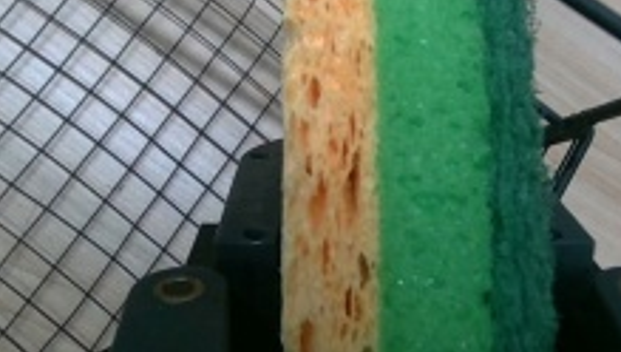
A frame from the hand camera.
(1) Length of the straight line joining the sponge @ (421, 194) and the spot at (404, 129)?
Solution: 8 millimetres
(2) The sponge @ (421, 194) — depth?
Solution: 69 millimetres
(3) How far off is the spot at (24, 86) from the spot at (562, 171)?
Solution: 170 millimetres
(4) Compute the norm of the vector from the spot at (211, 12) to the spot at (9, 9).
Solution: 68 millimetres
(5) does the spot at (562, 171) sit closer to the lens than the spot at (9, 9) does
True or false?
Solution: true
(6) Judge whether the spot at (404, 129) lies more than 33 millimetres away from the camera. True or false?
Solution: true
